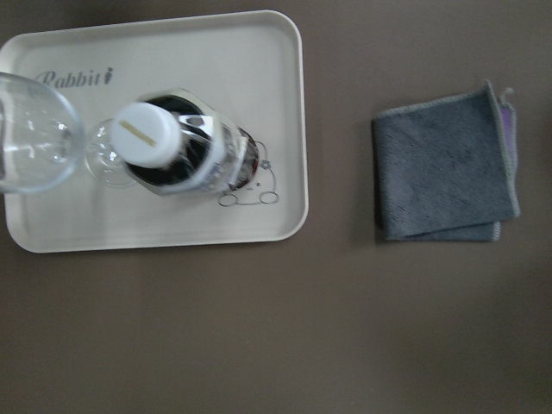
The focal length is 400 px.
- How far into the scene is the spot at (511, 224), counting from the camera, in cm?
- 38.4 cm
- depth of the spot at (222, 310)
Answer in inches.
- 16.0 in
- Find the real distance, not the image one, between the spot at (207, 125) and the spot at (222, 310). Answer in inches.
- 9.6 in
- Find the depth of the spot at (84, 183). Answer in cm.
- 40.9 cm
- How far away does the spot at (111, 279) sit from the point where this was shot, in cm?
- 41.3 cm
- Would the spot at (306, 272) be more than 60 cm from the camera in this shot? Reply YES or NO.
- NO
